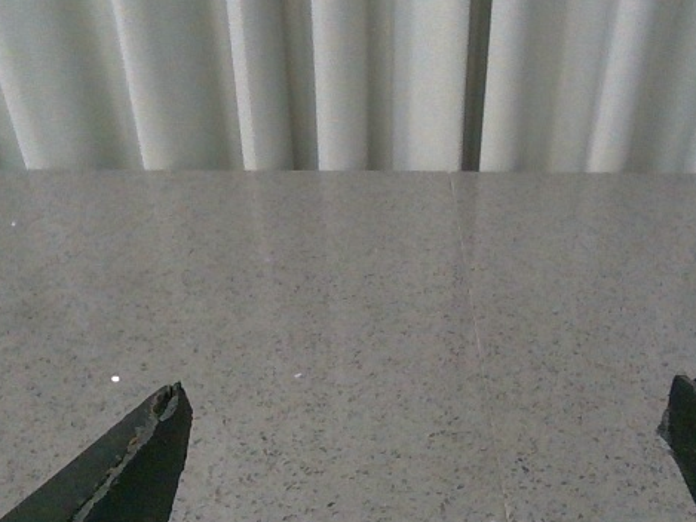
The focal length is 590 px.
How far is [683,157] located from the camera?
65.1cm

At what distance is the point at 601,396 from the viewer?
329mm

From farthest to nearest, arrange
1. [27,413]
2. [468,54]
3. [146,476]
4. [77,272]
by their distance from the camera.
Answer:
[468,54] → [77,272] → [27,413] → [146,476]

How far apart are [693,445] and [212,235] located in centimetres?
46.1

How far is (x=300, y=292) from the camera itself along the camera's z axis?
16.95 inches

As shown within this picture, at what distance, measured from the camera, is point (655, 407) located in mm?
321

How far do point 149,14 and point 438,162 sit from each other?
0.332m

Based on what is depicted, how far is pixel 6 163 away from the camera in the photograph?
2.334 feet

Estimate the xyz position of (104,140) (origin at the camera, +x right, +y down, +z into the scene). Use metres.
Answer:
(-0.283, -0.141, 0.693)

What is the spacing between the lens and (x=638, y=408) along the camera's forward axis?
32.1 centimetres

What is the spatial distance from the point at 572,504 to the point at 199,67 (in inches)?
22.03

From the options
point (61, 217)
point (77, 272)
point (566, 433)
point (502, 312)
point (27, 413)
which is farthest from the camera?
point (61, 217)

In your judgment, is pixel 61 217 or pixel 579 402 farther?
pixel 61 217

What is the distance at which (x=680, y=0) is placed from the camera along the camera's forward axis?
0.575 meters

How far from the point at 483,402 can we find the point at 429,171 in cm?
36.0

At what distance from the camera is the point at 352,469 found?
290 mm

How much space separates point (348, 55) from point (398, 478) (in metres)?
0.439

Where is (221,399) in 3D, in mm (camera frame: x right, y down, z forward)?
(-71, 79, 336)

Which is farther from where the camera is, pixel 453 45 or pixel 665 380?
pixel 453 45

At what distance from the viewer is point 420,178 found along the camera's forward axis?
624 millimetres

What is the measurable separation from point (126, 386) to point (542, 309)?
274 mm

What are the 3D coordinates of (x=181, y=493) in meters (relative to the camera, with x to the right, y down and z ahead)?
(-0.079, 0.110, 0.280)

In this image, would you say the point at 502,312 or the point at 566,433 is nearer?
the point at 566,433
